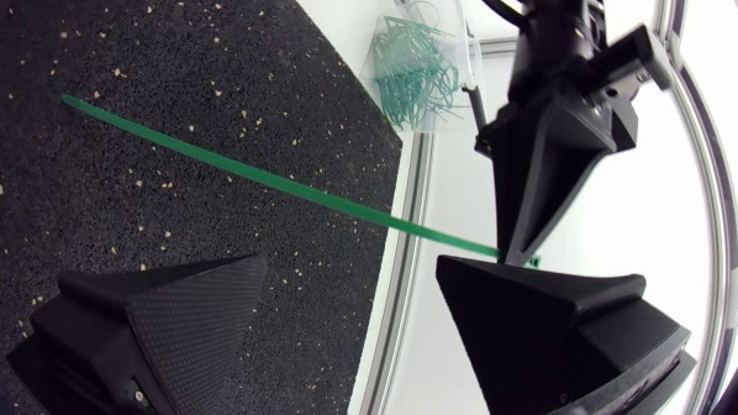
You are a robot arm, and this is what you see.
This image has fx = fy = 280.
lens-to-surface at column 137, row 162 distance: 5.5 inches
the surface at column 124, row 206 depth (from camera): 5.2 inches
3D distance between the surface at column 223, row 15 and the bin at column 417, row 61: 10.5 inches
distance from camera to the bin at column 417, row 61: 13.9 inches
